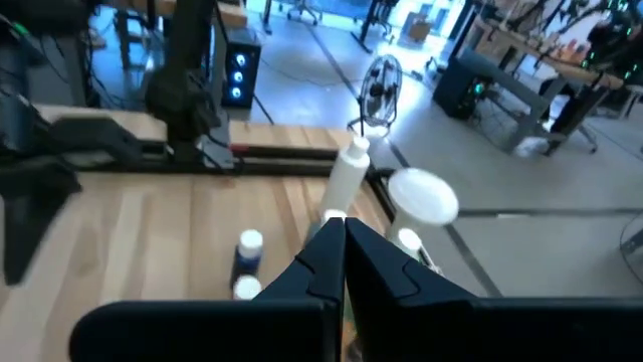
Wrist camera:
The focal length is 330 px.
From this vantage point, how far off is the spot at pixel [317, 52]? 361.0 centimetres
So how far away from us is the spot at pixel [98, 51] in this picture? 241.9 centimetres
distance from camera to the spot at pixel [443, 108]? 339.2 centimetres
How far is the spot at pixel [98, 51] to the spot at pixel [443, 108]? 310.4 centimetres
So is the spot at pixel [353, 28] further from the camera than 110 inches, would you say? Yes
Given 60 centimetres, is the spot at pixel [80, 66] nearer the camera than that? No
